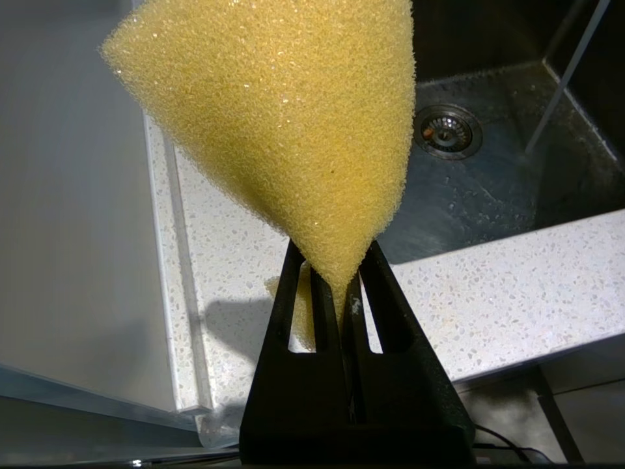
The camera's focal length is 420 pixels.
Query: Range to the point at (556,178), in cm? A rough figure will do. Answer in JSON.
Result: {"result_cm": 67}
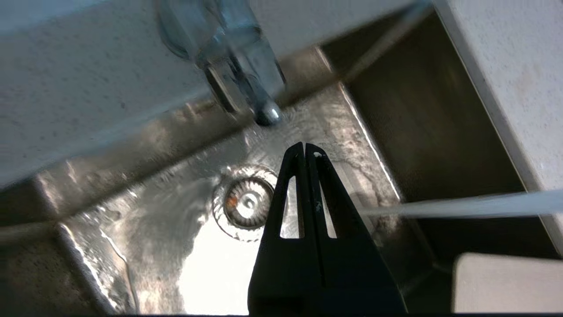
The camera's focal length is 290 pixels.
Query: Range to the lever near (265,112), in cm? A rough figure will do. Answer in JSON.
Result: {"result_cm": 15}
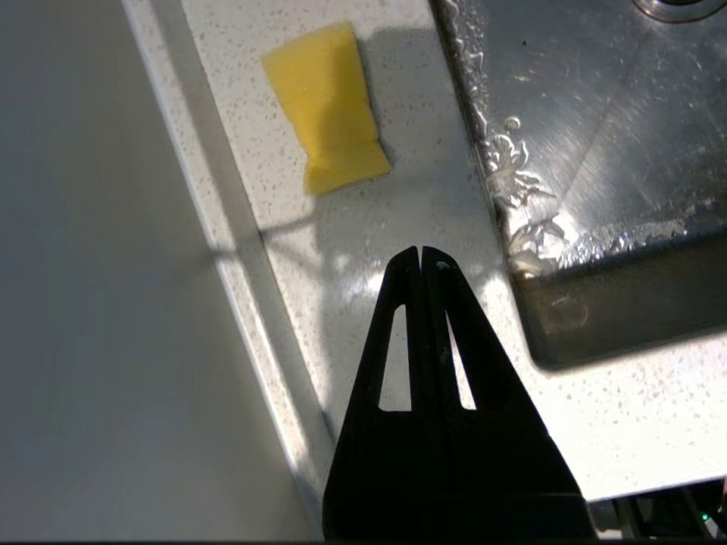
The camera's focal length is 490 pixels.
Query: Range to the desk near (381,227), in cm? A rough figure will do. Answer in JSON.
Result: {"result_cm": 33}
